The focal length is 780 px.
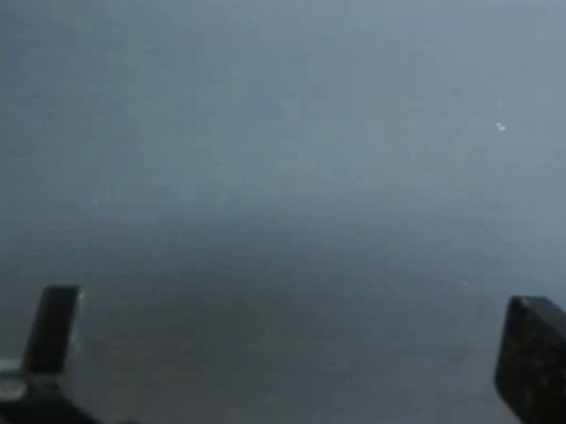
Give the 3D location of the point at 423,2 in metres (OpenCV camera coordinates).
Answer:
(0.075, -0.115, 0.455)

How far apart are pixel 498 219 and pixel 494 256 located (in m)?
0.022

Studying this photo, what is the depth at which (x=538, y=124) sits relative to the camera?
1.546 feet

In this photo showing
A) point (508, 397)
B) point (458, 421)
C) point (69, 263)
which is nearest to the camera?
point (508, 397)

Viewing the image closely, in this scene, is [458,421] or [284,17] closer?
[284,17]

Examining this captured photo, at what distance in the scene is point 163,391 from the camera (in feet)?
1.666

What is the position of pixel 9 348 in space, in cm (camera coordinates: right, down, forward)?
(-18.2, 9.1, 49.7)

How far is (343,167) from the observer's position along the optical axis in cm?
47.5

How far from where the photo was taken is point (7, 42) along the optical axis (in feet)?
1.484

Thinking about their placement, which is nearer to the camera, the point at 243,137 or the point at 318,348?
the point at 243,137

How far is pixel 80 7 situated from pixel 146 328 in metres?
0.204

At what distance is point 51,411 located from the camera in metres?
0.106

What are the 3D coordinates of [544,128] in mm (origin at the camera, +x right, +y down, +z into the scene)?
(143, -47, 472)

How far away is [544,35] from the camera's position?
1.510 feet

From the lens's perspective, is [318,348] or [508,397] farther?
[318,348]

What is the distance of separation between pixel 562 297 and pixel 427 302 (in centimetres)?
7.6

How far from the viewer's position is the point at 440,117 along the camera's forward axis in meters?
0.469

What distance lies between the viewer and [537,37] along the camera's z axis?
46.0cm

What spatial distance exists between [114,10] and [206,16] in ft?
0.176

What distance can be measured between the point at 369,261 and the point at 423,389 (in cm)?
9.2

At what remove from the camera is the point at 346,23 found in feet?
1.495

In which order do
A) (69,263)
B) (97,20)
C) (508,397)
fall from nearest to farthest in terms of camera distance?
(508,397), (97,20), (69,263)

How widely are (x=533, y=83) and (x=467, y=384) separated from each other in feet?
0.609
